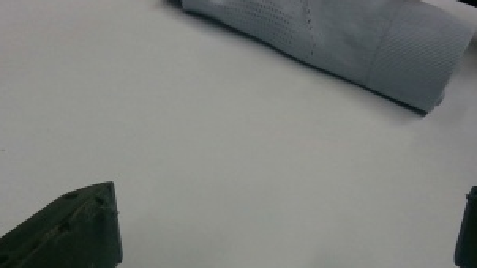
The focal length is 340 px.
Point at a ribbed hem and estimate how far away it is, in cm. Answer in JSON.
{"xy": [427, 38], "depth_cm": 25.3}
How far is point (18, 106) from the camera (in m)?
0.203
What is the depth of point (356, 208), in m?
0.195
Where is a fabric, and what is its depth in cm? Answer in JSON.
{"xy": [387, 41], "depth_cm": 26.1}
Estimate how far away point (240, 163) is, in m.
0.204
